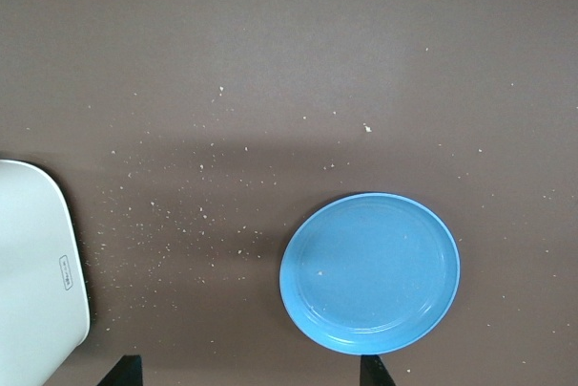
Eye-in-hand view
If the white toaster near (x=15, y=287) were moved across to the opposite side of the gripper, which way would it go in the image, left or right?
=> Right.
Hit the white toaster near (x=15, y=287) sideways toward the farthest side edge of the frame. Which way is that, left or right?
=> Right.
